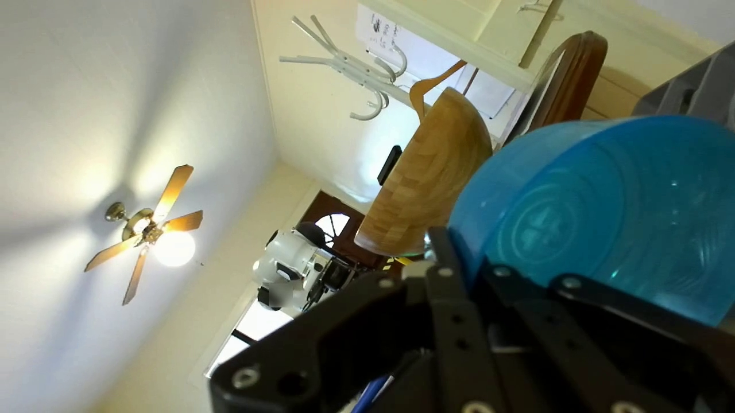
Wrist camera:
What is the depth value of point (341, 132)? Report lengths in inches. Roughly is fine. 165 inches
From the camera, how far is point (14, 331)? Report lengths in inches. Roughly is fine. 98 inches
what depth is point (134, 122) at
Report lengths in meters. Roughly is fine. 2.60 meters
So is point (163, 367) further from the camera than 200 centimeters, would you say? Yes
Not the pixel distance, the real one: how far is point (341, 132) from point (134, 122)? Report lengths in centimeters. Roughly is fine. 199 centimeters
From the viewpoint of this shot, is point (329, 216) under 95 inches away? No
